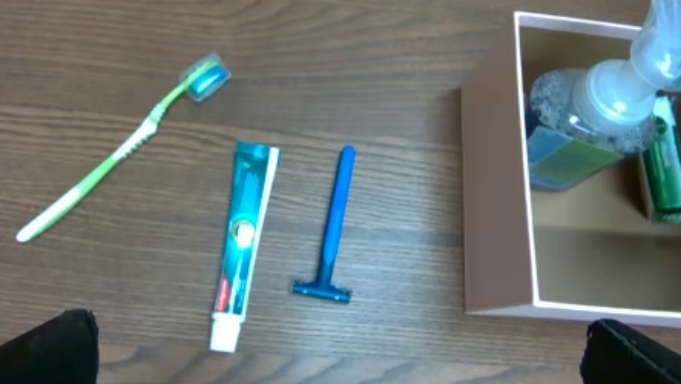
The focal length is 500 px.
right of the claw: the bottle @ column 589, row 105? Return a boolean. True
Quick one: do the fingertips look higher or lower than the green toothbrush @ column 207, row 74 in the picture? Lower
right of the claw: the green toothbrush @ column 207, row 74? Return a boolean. False
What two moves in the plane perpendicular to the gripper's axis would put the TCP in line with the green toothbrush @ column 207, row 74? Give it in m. 0.104 metres left, 0.037 metres down
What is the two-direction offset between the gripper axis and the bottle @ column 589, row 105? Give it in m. 0.143 metres right, 0.026 metres down
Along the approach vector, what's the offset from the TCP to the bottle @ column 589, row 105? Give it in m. 0.203 metres
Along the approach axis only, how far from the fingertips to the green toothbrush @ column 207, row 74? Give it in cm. 30.0 centimetres
